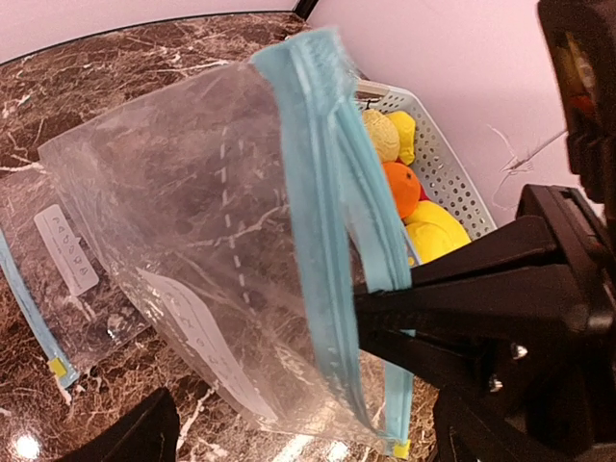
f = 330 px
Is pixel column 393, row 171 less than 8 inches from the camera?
no

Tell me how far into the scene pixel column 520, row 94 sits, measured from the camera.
19.7 inches

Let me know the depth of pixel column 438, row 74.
23.2 inches

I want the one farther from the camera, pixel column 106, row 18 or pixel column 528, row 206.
pixel column 106, row 18

